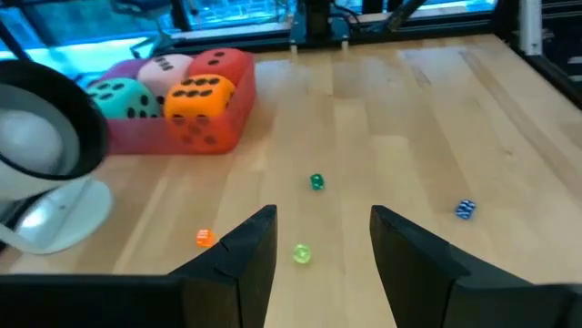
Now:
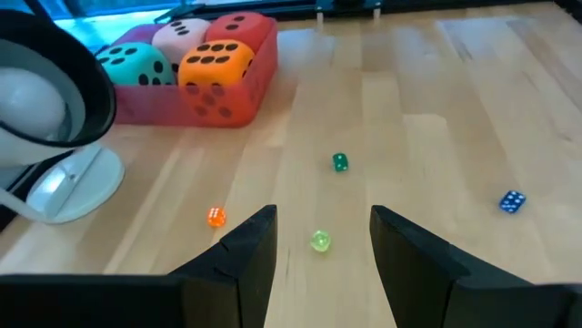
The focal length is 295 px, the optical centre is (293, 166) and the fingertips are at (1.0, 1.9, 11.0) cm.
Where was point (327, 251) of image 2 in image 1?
[308, 262]
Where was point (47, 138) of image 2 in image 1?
[45, 173]
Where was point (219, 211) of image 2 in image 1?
[208, 233]
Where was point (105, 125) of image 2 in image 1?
[98, 157]
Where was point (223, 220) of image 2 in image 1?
[212, 240]
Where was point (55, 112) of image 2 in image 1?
[53, 148]
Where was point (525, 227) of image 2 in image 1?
[477, 231]
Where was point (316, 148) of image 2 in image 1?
[296, 170]
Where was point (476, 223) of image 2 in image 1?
[436, 230]
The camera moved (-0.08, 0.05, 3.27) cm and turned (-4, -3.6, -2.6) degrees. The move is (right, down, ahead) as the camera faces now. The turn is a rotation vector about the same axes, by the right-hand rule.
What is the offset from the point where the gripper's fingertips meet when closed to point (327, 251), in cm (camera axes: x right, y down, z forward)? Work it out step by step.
In image 1: (308, 262)
Lens distortion: small, but the shift is too small to rely on once the turn is undone
Depth by eye ≈ 26.0 cm
Right of the camera = (x − centre x) × depth ÷ focal length = (327 − 293) × 26.0 ÷ 295 = 3.0 cm
Down from the camera = (y − centre y) × depth ÷ focal length = (251 − 166) × 26.0 ÷ 295 = 7.5 cm
Offset = (right, down, depth) − fingertips = (3.0, 7.5, 26.0) − (1.0, 1.9, 11.0) = (2.0, 5.6, 15.0) cm
Is that point where the fingertips would close? no
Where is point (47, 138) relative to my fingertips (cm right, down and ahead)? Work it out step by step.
In image 1: (45, 173)
Lens distortion: small
Corrected for the turn = (45, 173) rotated by (4, 3.6, 2.6) degrees = (75, 142)
Disparity in x = 75 − 47 = 28 px
Pixels from centre = 75 − 293 = -218 px
Depth = (focal length × move right − pixels from centre × move ahead) ÷ disparity = (295 × (-0.08) − (-218) × 3.27) ÷ 28 = (-23.6 − (-712.86)) ÷ 28 = 689.26 ÷ 28 = 24.6 cm
Right of the camera ≈ -20.8 cm
Down from the camera ≈ -2.4 cm
Offset = (right, down, depth) − fingertips = (-20.8, -2.4, 24.6) − (1.0, 1.9, 11.0) = (-21.8, -4.3, 13.6) cm
Is that point where the fingertips would close? no
